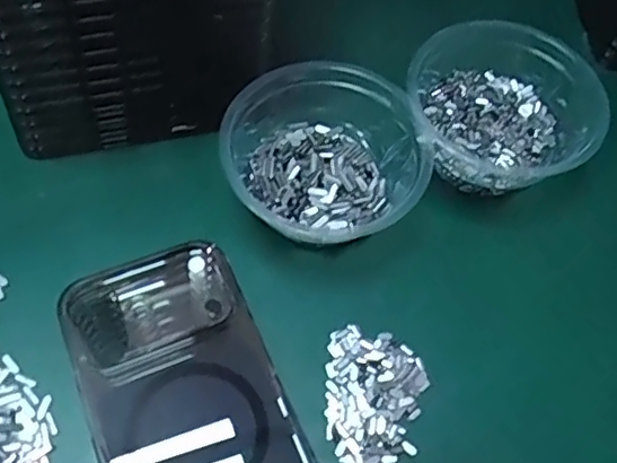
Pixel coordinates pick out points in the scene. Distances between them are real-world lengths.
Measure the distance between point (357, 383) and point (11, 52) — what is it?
0.802 ft

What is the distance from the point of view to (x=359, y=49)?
0.788 m

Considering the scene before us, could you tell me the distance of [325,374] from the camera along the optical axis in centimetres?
34.1

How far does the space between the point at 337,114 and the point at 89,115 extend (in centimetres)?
14.5

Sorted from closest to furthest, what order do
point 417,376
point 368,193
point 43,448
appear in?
point 43,448
point 417,376
point 368,193

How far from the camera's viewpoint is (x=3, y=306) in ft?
1.129

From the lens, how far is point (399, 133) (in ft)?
1.226

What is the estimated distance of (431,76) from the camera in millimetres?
410

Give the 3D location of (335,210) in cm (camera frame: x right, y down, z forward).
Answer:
(1.5, -1.2, 37.4)

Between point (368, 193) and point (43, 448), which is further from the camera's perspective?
point (368, 193)

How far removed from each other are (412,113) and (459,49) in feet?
0.257

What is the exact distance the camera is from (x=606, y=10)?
0.459 meters

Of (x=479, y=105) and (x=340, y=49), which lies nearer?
(x=479, y=105)

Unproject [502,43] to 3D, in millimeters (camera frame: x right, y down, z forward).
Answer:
(122, -118, 415)

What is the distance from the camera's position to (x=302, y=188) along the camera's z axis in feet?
1.248

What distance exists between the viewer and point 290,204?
0.371m

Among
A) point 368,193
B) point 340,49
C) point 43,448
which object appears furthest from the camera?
point 340,49

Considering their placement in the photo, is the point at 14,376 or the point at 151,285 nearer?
the point at 151,285

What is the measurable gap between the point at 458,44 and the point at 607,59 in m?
0.122

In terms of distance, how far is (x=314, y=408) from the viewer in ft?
1.088

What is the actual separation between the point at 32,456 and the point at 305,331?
146mm

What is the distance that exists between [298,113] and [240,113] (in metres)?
0.050

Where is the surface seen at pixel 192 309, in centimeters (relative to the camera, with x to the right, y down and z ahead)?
(-4.9, 3.3, 27.5)
